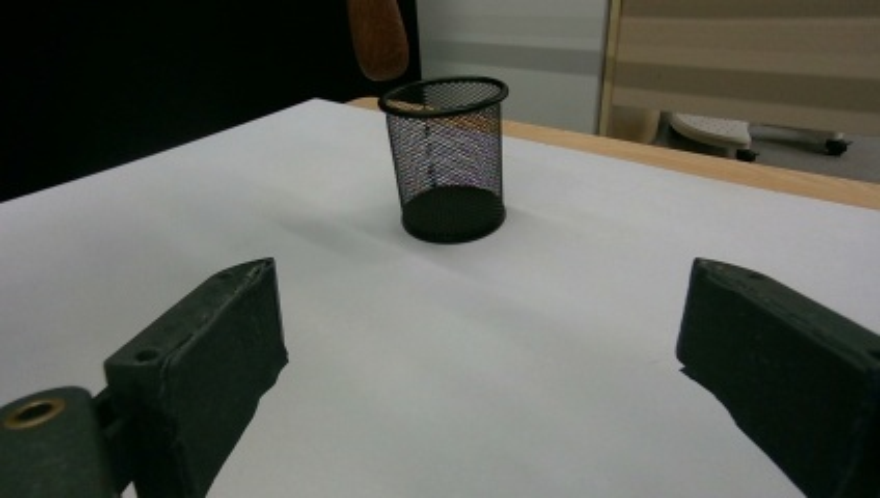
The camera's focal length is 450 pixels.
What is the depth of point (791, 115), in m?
1.16
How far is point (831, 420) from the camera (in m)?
0.06
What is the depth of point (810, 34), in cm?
105.8
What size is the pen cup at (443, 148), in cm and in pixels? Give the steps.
Physical size: about 12.4 cm
Edges: (443, 79), (443, 241)
Size in pixels = 241 - 79 = 162 px
